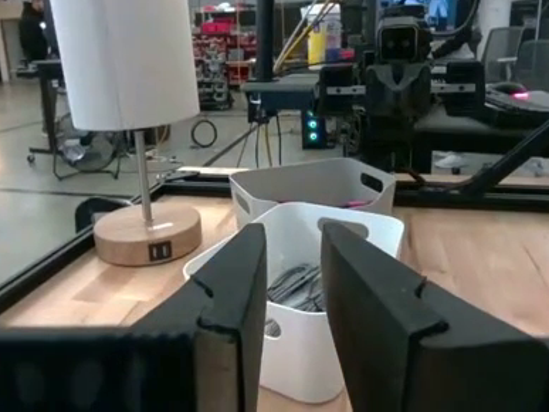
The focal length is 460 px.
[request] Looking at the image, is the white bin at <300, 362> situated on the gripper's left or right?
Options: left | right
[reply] right
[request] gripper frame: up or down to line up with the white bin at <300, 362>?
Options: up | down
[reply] down
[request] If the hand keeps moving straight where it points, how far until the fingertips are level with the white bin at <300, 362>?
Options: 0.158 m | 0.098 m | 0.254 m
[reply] 0.158 m
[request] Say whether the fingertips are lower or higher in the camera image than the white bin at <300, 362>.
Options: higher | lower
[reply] higher
